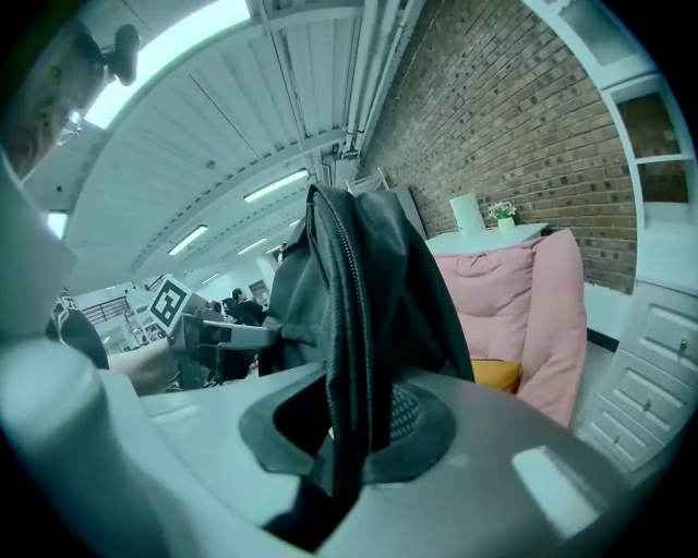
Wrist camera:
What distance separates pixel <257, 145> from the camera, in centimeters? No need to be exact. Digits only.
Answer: 179
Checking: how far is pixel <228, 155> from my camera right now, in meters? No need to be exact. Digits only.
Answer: 1.66
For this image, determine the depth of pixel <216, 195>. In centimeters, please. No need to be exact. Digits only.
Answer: 216
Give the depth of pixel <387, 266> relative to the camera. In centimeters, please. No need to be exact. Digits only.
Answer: 10
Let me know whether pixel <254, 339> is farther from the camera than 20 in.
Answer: nope
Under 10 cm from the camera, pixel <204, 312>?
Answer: nope
